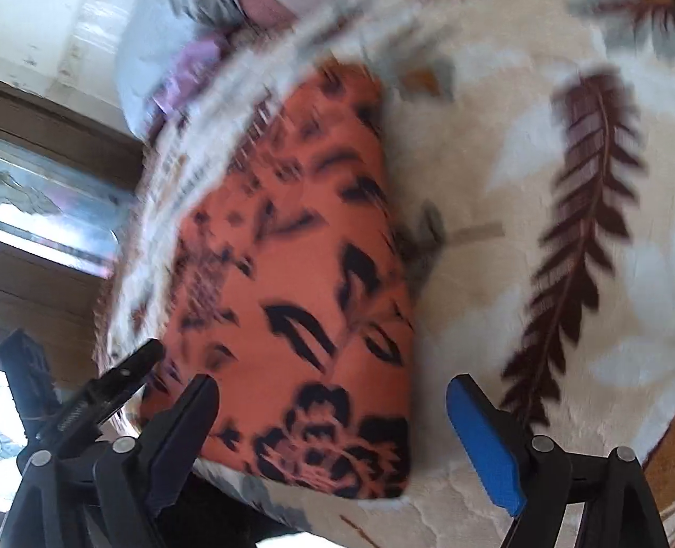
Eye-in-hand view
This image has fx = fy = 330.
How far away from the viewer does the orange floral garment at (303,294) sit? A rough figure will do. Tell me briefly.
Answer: Close to 6 in.
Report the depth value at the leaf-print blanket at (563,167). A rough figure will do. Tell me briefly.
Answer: 5 in, roughly.
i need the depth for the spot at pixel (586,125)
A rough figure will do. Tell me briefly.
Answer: Around 5 in.
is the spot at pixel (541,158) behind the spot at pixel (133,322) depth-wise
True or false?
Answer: false
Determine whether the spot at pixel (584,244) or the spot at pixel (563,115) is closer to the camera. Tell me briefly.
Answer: Looks like the spot at pixel (584,244).
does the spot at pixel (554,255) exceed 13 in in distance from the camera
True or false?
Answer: false
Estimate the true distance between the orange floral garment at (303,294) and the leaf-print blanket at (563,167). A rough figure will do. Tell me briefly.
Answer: Roughly 6 in.
